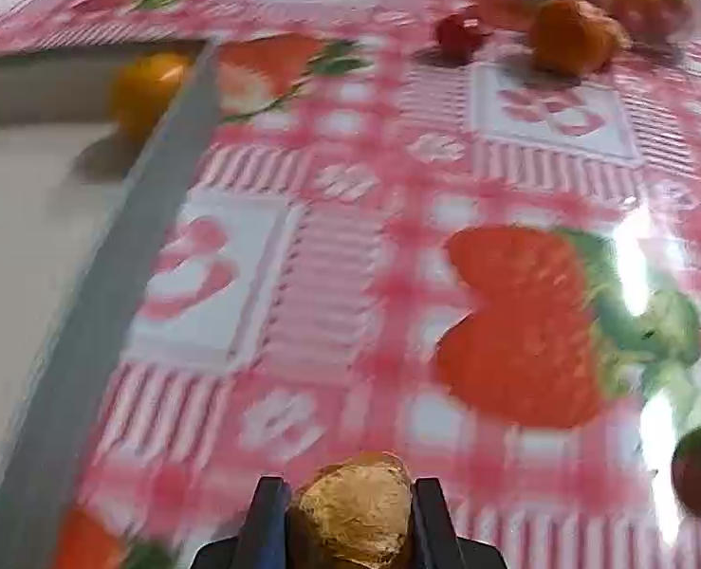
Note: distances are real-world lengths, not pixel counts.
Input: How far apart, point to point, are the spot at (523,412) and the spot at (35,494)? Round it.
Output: 12 cm
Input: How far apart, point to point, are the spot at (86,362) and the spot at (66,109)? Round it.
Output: 15 cm
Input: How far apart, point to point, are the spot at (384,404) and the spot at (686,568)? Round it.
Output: 9 cm
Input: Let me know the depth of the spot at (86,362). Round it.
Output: 13 cm
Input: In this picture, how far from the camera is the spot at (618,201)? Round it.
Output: 20 cm
